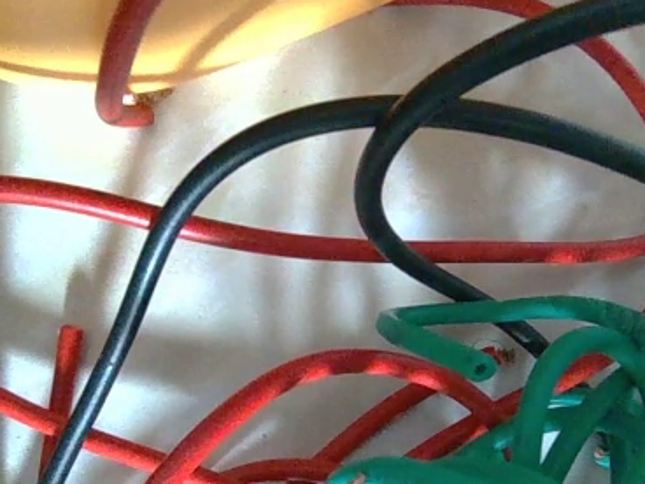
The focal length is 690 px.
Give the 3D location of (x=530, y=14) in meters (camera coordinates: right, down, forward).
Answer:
(0.034, -0.036, 0.116)

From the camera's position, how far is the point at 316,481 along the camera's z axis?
0.316 feet

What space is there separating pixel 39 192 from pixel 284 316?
0.132ft

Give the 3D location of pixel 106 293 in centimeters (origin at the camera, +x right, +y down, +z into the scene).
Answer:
(-3.3, 0.8, 10.3)

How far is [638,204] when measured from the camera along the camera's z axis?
11.3cm

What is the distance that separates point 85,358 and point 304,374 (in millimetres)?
33

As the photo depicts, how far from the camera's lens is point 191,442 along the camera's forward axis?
9.1 centimetres

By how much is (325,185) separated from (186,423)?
0.042 meters

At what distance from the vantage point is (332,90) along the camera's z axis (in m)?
0.113

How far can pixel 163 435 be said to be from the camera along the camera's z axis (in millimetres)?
100

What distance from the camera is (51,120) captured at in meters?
0.108

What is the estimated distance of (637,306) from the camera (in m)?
0.110

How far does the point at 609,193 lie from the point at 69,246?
8.5 centimetres

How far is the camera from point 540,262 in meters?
0.108

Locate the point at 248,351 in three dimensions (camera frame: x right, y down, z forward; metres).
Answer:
(-0.011, 0.017, 0.103)

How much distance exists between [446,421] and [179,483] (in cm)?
4.1

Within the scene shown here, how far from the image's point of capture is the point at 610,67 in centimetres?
11.4

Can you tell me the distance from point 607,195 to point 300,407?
0.196 ft
